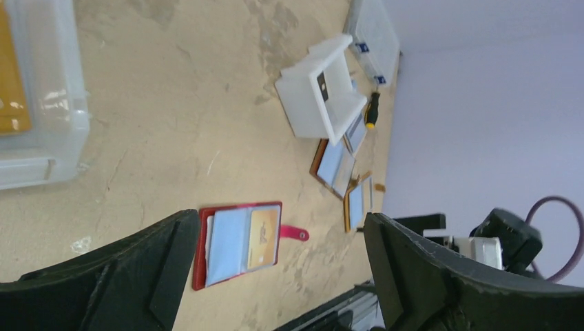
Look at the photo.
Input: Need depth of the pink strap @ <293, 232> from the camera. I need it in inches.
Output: 20.4
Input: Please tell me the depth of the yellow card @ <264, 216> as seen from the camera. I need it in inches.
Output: 17.6
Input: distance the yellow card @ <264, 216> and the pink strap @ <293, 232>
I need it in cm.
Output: 9.0
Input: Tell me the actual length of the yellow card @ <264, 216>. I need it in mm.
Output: 86
